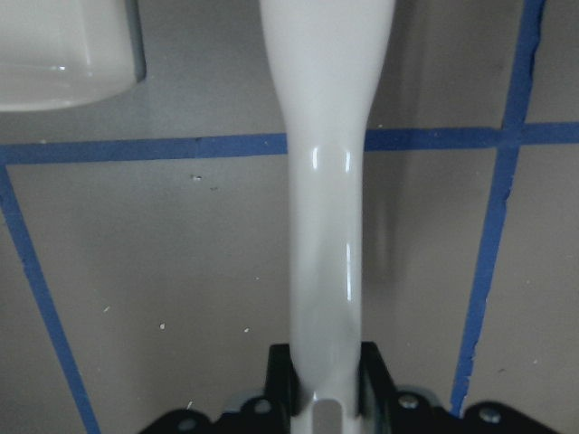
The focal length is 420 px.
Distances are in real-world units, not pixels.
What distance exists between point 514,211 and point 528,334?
0.08 meters

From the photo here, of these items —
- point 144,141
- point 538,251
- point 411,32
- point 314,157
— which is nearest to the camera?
point 314,157

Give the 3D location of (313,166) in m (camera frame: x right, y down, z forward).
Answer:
(0.007, -0.016, 0.127)

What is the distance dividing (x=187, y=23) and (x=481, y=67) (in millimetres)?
122

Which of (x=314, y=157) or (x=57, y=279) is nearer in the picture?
(x=314, y=157)

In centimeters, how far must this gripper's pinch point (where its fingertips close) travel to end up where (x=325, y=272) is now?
4.9

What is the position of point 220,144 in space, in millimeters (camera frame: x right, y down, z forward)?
(-32, -34, 191)

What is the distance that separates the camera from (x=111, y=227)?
21.1 centimetres

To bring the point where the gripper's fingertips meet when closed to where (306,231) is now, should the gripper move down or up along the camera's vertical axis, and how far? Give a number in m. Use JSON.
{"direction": "up", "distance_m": 0.054}

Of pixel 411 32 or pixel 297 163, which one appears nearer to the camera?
pixel 297 163

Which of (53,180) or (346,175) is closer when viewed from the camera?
(346,175)

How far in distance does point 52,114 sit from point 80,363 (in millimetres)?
152

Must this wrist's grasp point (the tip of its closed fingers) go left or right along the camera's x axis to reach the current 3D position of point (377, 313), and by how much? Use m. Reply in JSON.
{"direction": "right", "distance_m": 0.036}

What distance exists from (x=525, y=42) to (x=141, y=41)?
0.512 ft

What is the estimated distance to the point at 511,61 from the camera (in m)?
0.17

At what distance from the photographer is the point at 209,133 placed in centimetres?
18.9

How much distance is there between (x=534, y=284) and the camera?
0.729 ft

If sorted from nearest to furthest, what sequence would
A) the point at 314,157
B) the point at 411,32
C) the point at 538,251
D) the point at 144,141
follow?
the point at 314,157 → the point at 411,32 → the point at 144,141 → the point at 538,251

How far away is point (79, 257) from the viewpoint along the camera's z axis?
22.0 centimetres

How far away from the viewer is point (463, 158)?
19.2 cm

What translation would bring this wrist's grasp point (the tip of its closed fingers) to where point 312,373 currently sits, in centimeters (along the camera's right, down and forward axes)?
(-0.5, -0.7, -2.3)

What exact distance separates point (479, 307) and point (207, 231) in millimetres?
152

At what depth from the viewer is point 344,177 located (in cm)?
12.8

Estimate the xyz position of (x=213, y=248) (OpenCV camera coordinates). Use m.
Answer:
(-0.039, 0.015, 0.216)

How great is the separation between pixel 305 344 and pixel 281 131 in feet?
0.31

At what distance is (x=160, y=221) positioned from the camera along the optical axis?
0.687 ft

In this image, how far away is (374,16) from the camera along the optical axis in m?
0.12
